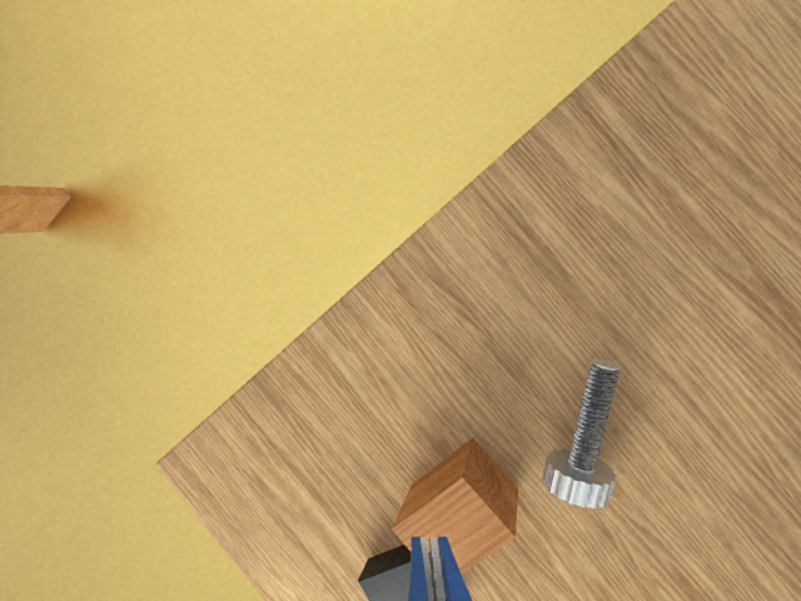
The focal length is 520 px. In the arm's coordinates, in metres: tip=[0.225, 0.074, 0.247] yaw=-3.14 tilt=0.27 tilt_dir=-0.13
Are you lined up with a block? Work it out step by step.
Block: at (462, 506)
Going straight down, the gripper lands at: (497, 330)
Gap right in the picture ≈ -0.015 m
Gap up in the picture ≈ -0.109 m
Picture right, in the arm's axes = (cos(yaw), sin(yaw)) = (cos(-3.14), sin(-3.14)) = (-1.000, -0.002)
Picture up, in the arm's axes = (-sin(yaw), cos(yaw)) = (0.002, -1.000)
Move = gap right × picture right + gap up × picture up = -0.015 × (-1.000, -0.002) + (-0.109) × (0.002, -1.000) = (0.015, 0.109) m
Goal = tip + move = (0.225, 0.074) + (0.015, 0.109) = (0.240, 0.183) m
Length of the move = √(0.015² + 0.109²) = 0.110 m
Lined up (within 0.02 m)? 0.110 ≥ 0.02, so no
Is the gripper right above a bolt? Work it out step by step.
Bolt: at (581, 465)
Going straight down, the gripper lands at: (497, 330)
Gap right in the picture ≈ 0.063 m
Gap up in the picture ≈ -0.085 m
Picture right, in the arm's axes = (cos(yaw), sin(yaw)) = (cos(-3.14), sin(-3.14)) = (-1.000, -0.002)
Picture up, in the arm's axes = (-sin(yaw), cos(yaw)) = (0.002, -1.000)
Move = gap right × picture right + gap up × picture up = 0.063 × (-1.000, -0.002) + (-0.085) × (0.002, -1.000) = (-0.063, 0.085) m
Goal = tip + move = (0.225, 0.074) + (-0.063, 0.085) = (0.162, 0.159) m
Length of the move = √((-0.063)² + 0.085²) = 0.106 m
Lined up (within 0.02 m)? 0.106 ≥ 0.02, so no
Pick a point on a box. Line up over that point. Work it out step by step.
Box: at (387, 575)
Going straight down, the gripper lands at: (497, 330)
Gap right in the picture ≈ -0.078 m
Gap up in the picture ≈ -0.199 m
Picture right, in the arm's axes = (cos(yaw), sin(yaw)) = (cos(-3.14), sin(-3.14)) = (-1.000, -0.002)
Picture up, in the arm's axes = (-sin(yaw), cos(yaw)) = (0.002, -1.000)
Move = gap right × picture right + gap up × picture up = -0.078 × (-1.000, -0.002) + (-0.199) × (0.002, -1.000) = (0.078, 0.199) m
Goal = tip + move = (0.225, 0.074) + (0.078, 0.199) = (0.303, 0.273) m
Length of the move = √(0.078² + 0.199²) = 0.214 m
Already lined up (within 0.02 m)? 0.214 ≥ 0.02, so no
